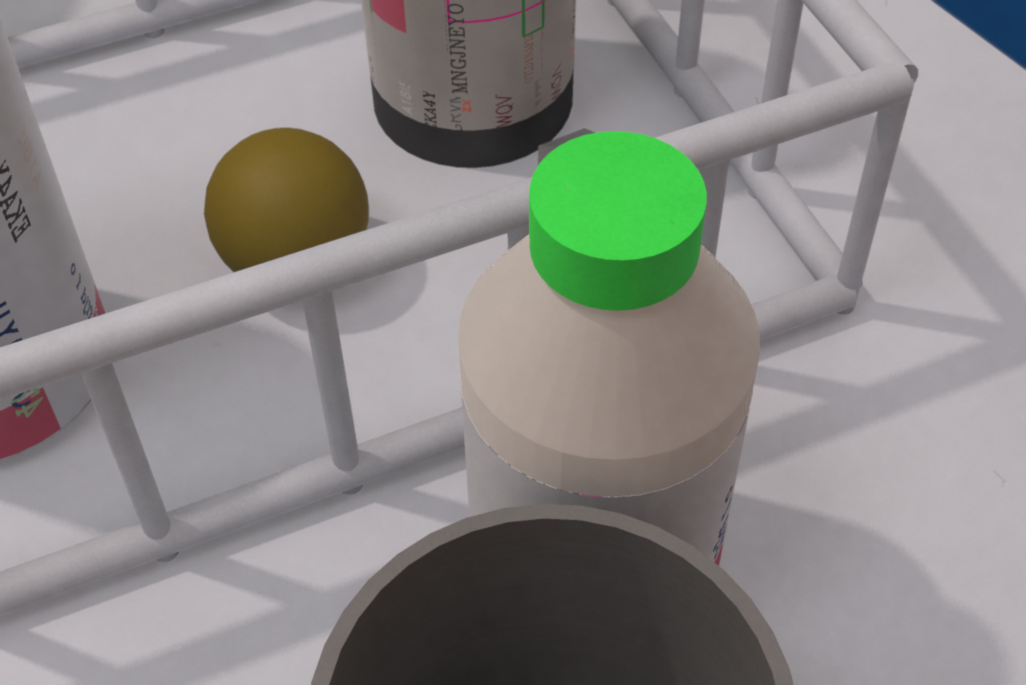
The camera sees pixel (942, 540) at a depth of 35 cm.
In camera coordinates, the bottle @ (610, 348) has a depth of 26 cm.
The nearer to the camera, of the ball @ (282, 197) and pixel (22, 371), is pixel (22, 371).
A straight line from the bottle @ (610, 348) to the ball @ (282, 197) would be 14 cm long.
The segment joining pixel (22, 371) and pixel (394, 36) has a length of 16 cm.
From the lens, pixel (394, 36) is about 40 cm away.
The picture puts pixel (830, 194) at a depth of 42 cm.
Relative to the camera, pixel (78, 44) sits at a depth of 46 cm.
